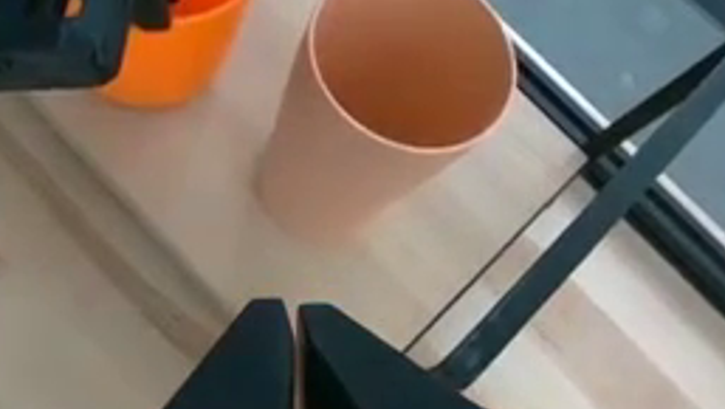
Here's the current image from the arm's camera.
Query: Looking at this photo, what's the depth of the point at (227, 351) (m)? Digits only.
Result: 0.089
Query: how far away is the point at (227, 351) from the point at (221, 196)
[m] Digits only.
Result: 0.341
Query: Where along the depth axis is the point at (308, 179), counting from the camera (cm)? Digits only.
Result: 37.4
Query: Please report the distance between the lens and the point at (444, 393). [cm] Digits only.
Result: 8.4
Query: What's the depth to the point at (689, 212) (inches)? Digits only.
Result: 21.1
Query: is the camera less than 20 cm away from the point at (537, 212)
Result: No.
